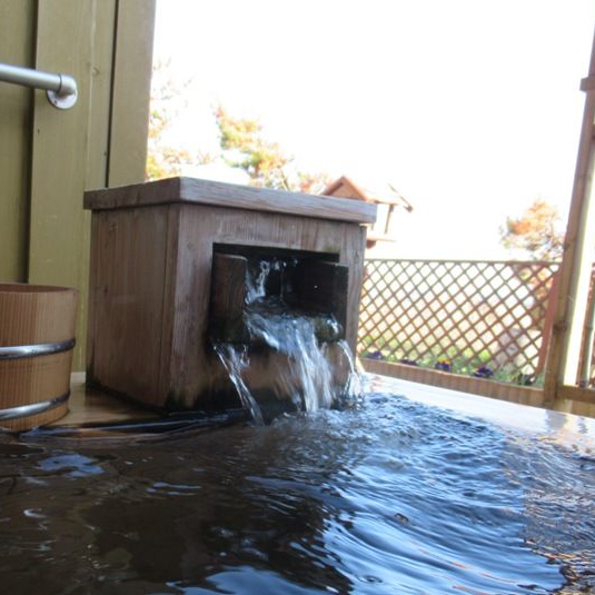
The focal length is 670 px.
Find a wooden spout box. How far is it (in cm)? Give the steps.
Position in the image: (178, 276)
Edges: (89, 338), (365, 202)
Apparent size = sqrt((365 - 89)^2 + (338 - 202)^2) = 308 px
Actual size: about 43.1 cm
Distance from the camera = focal length * actual size / apparent size = 670 * 43.1 / 308 = 93.8 cm
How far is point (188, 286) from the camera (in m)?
0.896
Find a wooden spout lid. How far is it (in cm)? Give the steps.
Position in the image: (229, 200)
Edges: (85, 194), (376, 211)
Apparent size = sqrt((376 - 85)^2 + (211 - 194)^2) = 291 px
Actual size: about 41.0 cm
Distance from the camera = focal length * actual size / apparent size = 670 * 41.0 / 291 = 94.4 cm
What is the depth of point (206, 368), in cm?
92.5
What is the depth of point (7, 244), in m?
1.358
